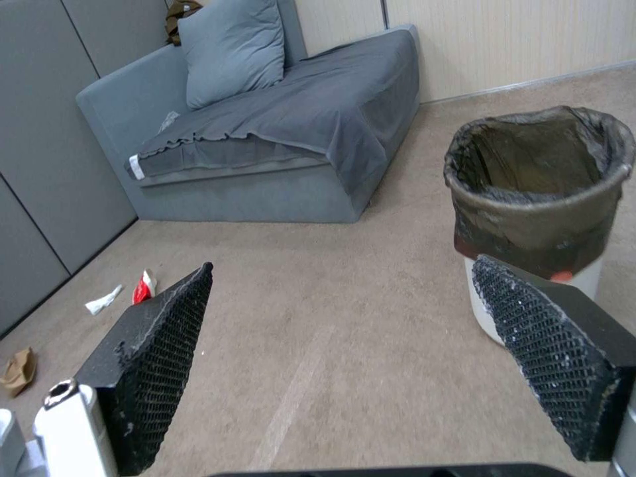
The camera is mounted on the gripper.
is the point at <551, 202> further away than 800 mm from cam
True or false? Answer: False.
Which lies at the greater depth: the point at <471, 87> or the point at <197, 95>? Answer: The point at <197, 95>.
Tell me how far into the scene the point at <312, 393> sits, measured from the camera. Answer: 618 mm.
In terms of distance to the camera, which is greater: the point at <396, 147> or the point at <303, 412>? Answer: The point at <396, 147>.
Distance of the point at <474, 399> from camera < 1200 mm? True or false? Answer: True.
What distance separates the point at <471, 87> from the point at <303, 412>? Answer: 1229 mm.
